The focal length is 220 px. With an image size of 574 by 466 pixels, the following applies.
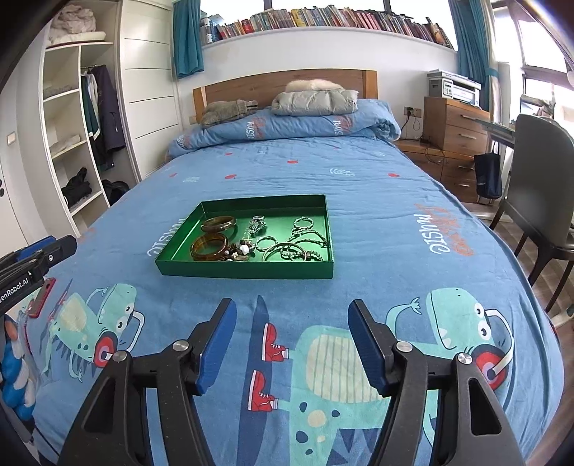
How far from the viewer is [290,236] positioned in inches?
16.09

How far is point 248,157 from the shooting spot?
3.157 feet

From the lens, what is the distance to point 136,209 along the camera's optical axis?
62.8 centimetres

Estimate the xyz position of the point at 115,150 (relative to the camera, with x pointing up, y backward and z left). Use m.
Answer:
(0.688, -1.113, 1.280)

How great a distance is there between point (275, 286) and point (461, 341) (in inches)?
10.79

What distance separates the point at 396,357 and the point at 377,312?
210mm

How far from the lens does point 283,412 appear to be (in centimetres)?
17.9

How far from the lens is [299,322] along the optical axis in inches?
10.39

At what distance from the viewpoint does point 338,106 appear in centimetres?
113.1

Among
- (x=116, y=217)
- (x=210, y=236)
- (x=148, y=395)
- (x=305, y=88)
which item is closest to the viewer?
(x=148, y=395)

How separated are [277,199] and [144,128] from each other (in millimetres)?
1559

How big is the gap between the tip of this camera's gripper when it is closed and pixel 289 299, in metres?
0.170

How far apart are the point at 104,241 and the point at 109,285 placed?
0.260 m

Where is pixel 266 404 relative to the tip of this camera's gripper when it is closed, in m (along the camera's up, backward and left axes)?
(-0.131, -0.058, 0.028)

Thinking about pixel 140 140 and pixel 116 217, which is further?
pixel 140 140

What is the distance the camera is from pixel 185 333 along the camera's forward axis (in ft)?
0.855

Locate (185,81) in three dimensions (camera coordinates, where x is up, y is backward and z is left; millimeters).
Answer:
(1509, -1452, 983)

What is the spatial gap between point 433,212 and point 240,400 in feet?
1.756

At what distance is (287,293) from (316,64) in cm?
184.9

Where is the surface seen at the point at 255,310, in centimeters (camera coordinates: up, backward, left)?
(-8.8, -28.2, 4.8)

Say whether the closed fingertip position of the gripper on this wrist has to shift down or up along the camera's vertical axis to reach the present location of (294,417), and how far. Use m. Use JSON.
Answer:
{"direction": "down", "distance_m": 0.139}

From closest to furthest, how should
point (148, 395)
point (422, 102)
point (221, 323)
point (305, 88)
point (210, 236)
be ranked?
point (221, 323) < point (148, 395) < point (210, 236) < point (305, 88) < point (422, 102)

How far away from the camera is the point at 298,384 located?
20.5 centimetres

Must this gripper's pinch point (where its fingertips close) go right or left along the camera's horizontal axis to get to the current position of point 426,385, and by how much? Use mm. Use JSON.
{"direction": "right", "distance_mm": 42}

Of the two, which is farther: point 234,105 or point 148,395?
point 234,105

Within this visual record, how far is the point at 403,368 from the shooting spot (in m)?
0.063

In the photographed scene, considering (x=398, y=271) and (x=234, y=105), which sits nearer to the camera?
(x=398, y=271)
